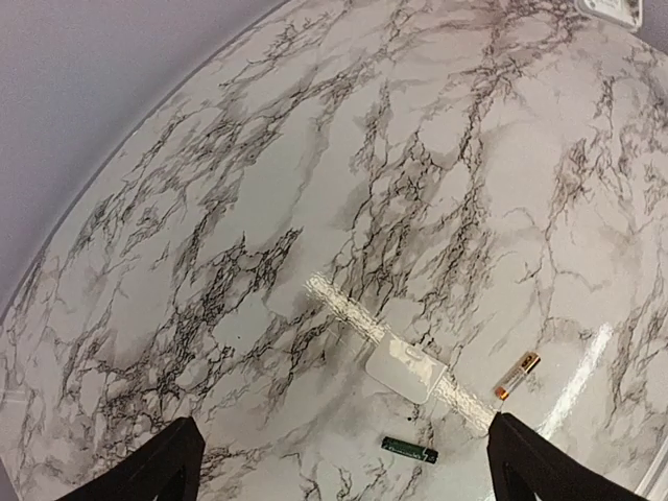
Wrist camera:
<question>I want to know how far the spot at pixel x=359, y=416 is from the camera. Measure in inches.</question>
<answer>9.9 inches</answer>
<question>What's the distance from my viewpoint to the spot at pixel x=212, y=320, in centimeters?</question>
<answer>30.2 centimeters</answer>
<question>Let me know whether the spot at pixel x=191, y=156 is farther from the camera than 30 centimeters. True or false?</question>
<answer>true</answer>
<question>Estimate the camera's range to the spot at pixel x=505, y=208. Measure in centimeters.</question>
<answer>28.6 centimeters</answer>
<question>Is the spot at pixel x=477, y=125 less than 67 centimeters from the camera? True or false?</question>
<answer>true</answer>
